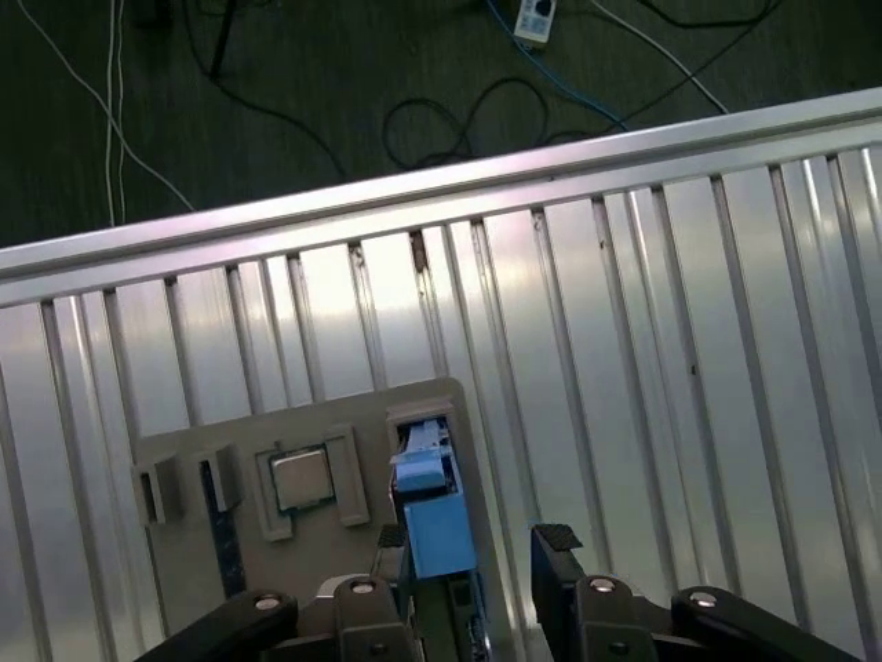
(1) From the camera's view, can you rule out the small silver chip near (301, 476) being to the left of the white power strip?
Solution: no
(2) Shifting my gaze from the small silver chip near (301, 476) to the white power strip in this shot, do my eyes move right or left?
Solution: right
